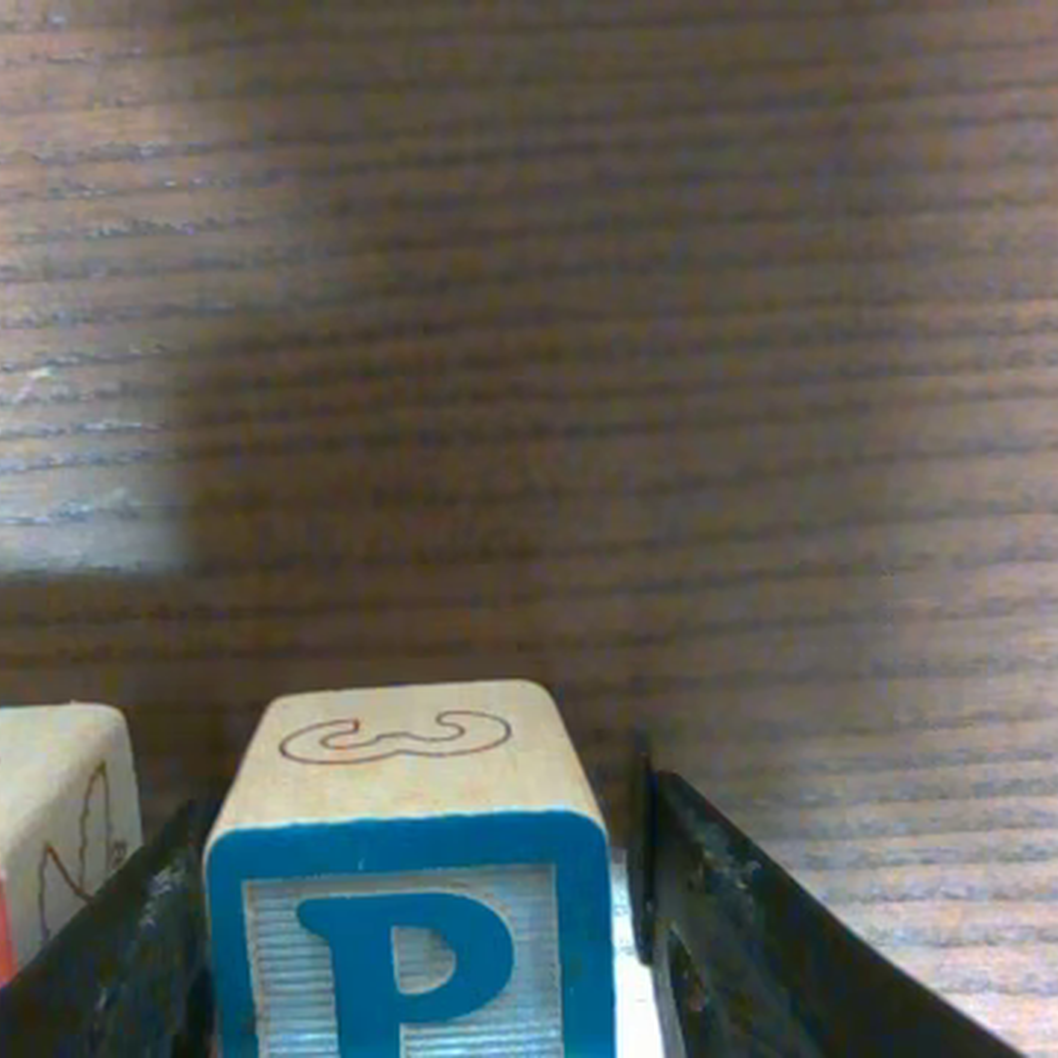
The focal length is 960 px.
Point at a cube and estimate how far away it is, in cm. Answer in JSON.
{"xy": [407, 841], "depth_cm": 7.1}
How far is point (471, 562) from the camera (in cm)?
9.5
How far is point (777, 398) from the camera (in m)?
0.093
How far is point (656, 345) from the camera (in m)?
0.092
